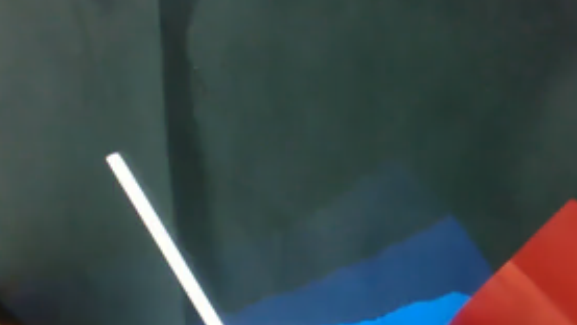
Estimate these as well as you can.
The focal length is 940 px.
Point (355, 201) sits 42 centimetres from the camera.
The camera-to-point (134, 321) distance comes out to 42 centimetres.
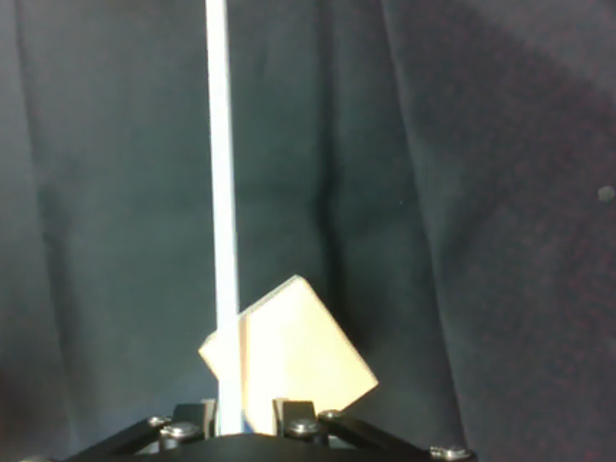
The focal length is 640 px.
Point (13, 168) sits 35 centimetres from the camera.
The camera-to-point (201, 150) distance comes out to 36 centimetres.
